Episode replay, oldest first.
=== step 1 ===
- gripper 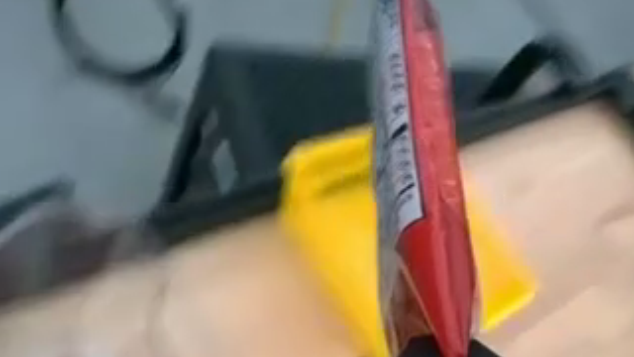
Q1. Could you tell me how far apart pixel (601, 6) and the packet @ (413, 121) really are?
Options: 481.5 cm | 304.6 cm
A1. 304.6 cm

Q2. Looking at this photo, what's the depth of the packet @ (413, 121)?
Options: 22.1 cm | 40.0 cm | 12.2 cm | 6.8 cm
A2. 12.2 cm

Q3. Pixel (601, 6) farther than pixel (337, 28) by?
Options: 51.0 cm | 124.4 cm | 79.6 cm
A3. 79.6 cm

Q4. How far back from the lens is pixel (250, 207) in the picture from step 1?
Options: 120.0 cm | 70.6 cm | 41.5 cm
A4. 41.5 cm

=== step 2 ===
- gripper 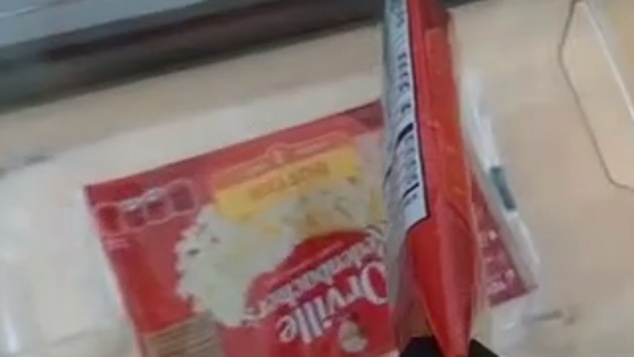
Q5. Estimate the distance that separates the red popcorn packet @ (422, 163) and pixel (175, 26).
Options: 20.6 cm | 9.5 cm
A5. 20.6 cm

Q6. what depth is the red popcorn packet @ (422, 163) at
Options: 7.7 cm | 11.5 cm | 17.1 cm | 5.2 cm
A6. 11.5 cm

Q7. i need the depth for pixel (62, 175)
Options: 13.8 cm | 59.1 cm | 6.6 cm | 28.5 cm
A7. 28.5 cm

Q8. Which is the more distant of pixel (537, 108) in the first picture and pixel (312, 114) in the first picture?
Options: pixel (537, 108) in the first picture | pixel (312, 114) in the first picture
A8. pixel (312, 114) in the first picture

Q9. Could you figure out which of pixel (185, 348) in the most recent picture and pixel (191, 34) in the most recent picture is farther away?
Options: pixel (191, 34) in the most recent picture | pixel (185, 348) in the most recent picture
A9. pixel (191, 34) in the most recent picture

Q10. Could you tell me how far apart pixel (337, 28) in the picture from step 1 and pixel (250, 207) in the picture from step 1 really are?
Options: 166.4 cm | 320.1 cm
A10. 166.4 cm

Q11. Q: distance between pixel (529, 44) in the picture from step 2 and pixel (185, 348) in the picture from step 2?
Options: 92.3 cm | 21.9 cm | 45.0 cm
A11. 21.9 cm

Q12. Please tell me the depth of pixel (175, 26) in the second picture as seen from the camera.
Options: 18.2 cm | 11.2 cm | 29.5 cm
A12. 29.5 cm

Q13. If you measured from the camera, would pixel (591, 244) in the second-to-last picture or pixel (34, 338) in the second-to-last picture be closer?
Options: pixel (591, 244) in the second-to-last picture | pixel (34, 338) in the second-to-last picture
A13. pixel (34, 338) in the second-to-last picture

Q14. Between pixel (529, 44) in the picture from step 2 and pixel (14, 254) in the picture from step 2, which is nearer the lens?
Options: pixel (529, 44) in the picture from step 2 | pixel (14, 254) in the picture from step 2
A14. pixel (14, 254) in the picture from step 2

